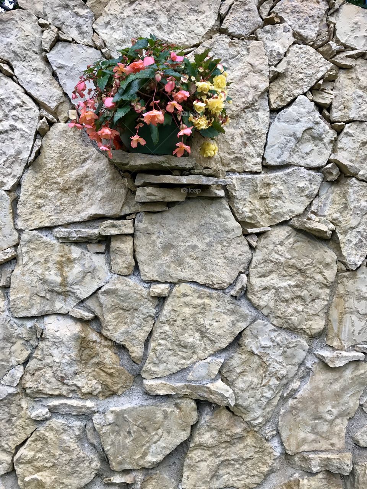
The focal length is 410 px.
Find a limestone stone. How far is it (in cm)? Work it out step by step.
Pixel: (191, 244)
Endpoints: (134, 242), (248, 246)
Span in pixels = sqrt((248 - 134)^2 + (246 - 242)^2) = 114 px
True span: about 39.2 cm
Distance from the camera = focal length * true span / span in pixels = 410 * 39.2 / 114 = 141.0 cm
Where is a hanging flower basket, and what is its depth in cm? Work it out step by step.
Pixel: (153, 100)
Endpoints: (78, 103), (229, 97)
Span in pixels = sqrt((229 - 78)^2 + (103 - 97)^2) = 151 px
True span: about 45.4 cm
Distance from the camera = focal length * true span / span in pixels = 410 * 45.4 / 151 = 123.3 cm
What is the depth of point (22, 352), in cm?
139.6
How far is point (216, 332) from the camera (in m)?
1.44
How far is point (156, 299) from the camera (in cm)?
143.8
